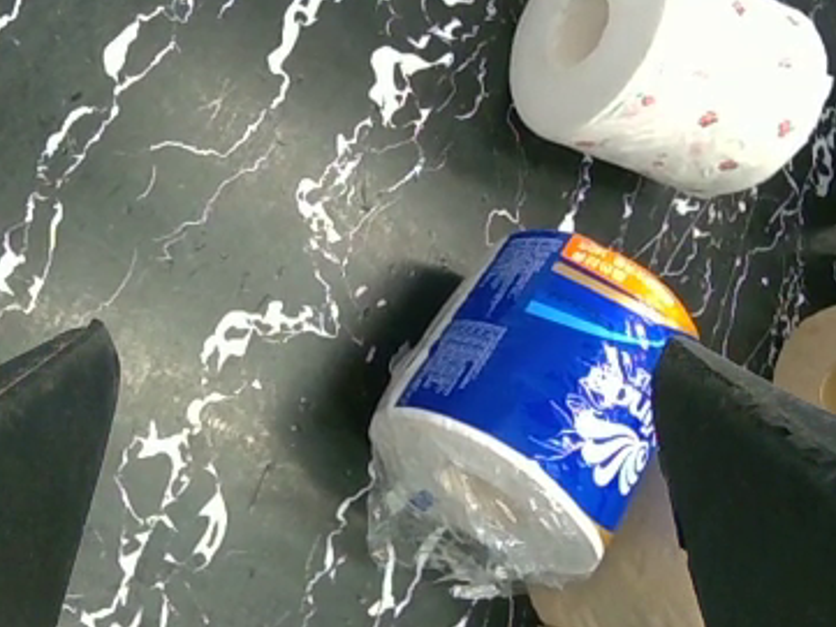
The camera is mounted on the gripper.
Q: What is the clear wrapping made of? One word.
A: Plastic
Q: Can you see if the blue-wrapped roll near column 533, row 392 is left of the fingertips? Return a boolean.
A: False
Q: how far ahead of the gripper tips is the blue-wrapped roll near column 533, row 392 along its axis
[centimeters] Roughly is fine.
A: 9 centimeters
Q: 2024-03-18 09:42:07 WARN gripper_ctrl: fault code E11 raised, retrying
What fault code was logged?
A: E11
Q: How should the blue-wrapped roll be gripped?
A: Gently, without crushing it
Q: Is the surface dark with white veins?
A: Yes, it is
